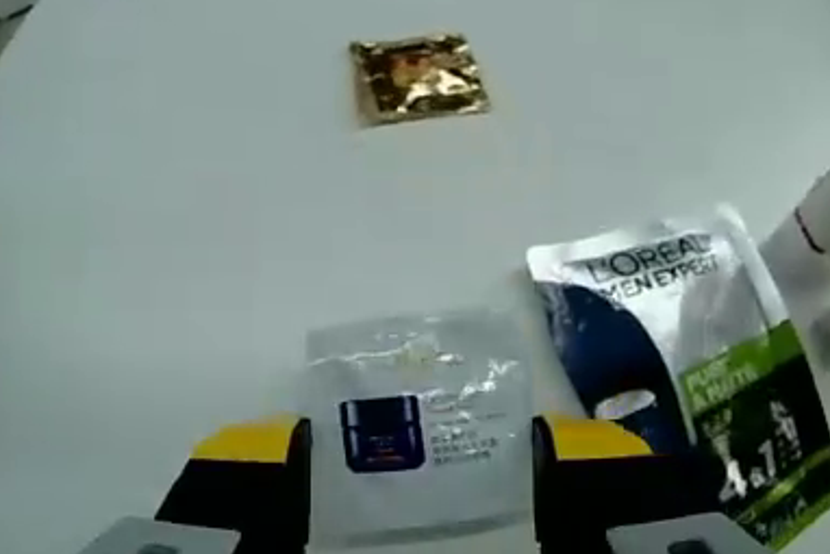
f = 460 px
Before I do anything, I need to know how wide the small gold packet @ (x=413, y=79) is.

6.3 cm or so.

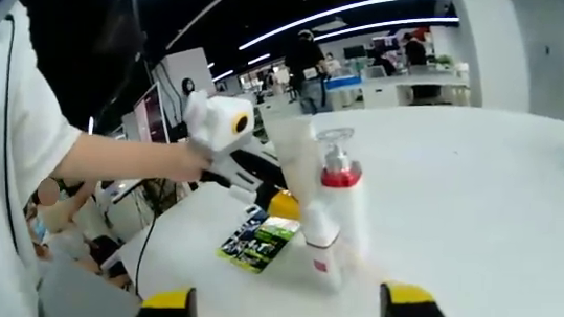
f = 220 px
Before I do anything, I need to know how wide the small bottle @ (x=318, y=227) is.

3.0 cm or so.

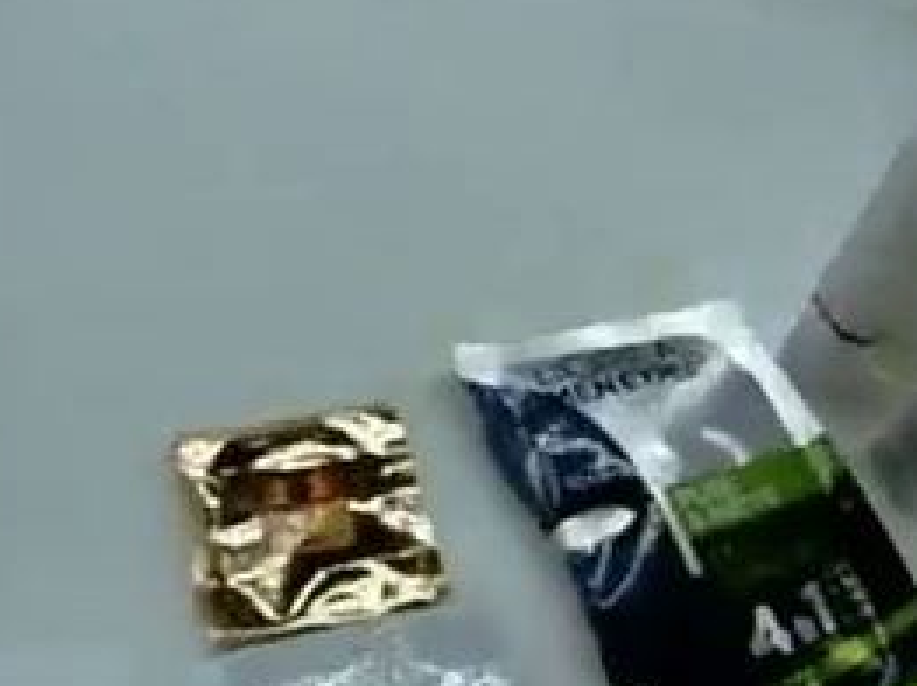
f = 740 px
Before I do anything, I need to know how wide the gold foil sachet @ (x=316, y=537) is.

5.9 cm or so.

